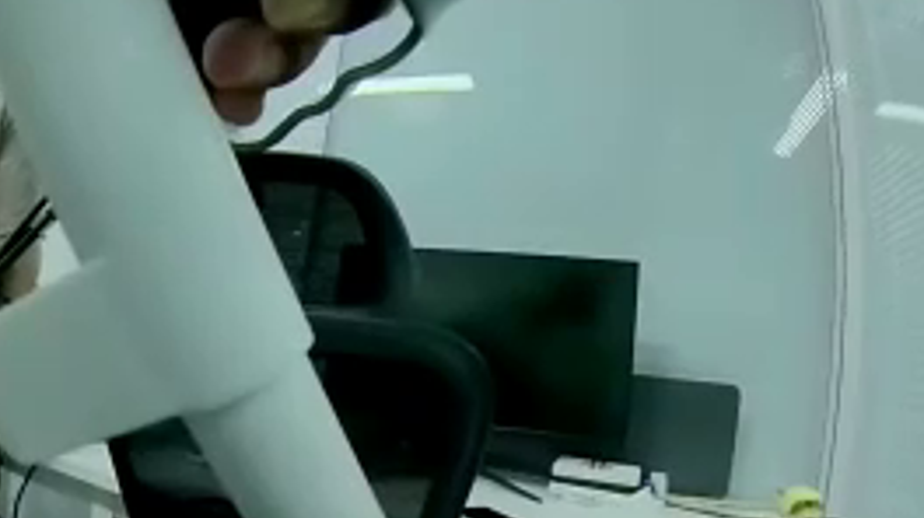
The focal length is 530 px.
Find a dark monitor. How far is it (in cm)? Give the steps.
Location: (551, 323)
Edges: (515, 433), (527, 258)
Size in the image = √((527 − 515)² + (433 − 258)²) = 175 px
Real size ≈ 34.5 cm
Distance = focal length × real size ÷ size in the image = 530 × 34.5 ÷ 175 = 104.5 cm
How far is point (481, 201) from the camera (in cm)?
122.9
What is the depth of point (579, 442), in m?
0.975
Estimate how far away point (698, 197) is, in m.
1.078
